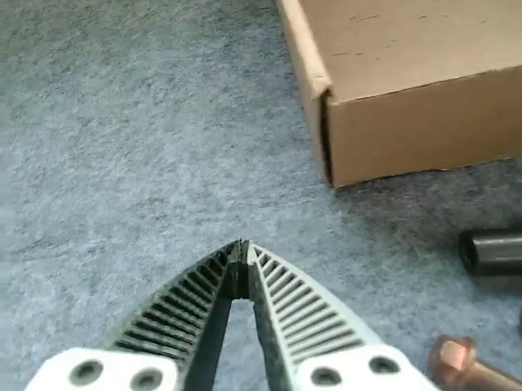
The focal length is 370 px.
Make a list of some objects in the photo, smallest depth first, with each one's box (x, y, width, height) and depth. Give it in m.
- copper bolt: [428, 336, 94, 55]; 0.116 m
- black cylinder: [459, 229, 63, 46]; 0.129 m
- brown cardboard box: [278, 0, 244, 187]; 0.192 m

